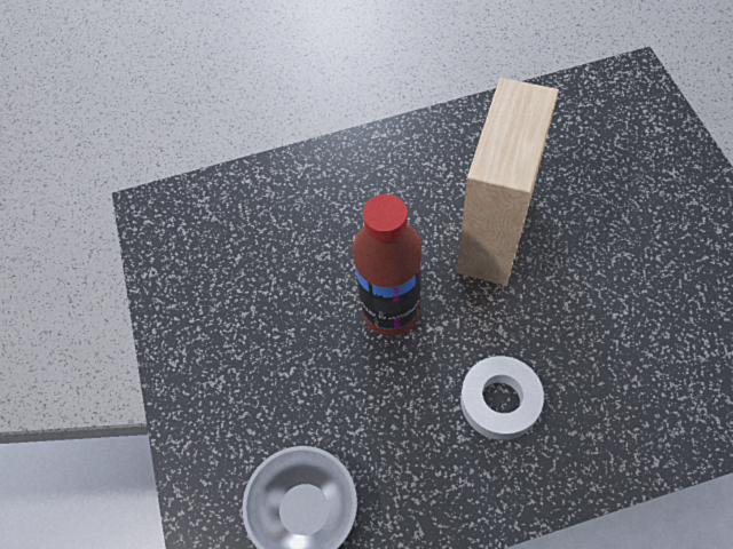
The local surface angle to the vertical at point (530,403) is 90 degrees.
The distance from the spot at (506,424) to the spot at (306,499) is 0.164 m.
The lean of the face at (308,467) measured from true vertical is 50 degrees.
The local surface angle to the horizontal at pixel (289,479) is 30 degrees.
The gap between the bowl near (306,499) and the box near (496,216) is 0.197 m.
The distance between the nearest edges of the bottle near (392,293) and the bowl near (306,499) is 0.114 m.
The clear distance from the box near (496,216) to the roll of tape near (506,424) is 0.074 m.
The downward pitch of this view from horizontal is 62 degrees.
